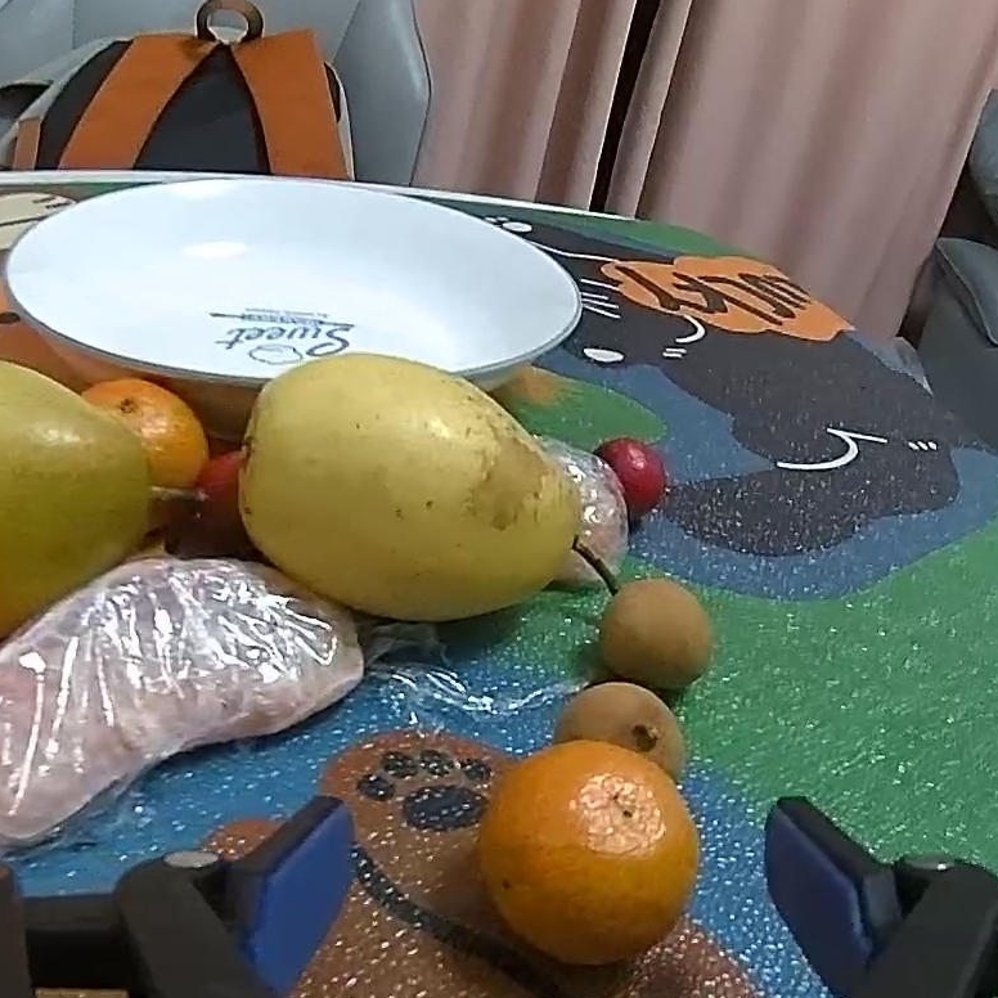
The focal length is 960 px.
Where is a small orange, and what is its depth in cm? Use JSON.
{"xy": [584, 830], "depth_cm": 15.6}
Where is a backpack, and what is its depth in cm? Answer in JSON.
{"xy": [156, 98], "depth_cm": 69.5}
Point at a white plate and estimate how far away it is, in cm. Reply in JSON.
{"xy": [226, 278], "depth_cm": 36.1}
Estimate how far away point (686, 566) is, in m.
0.285
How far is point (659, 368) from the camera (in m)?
0.406
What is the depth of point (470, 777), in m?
0.202
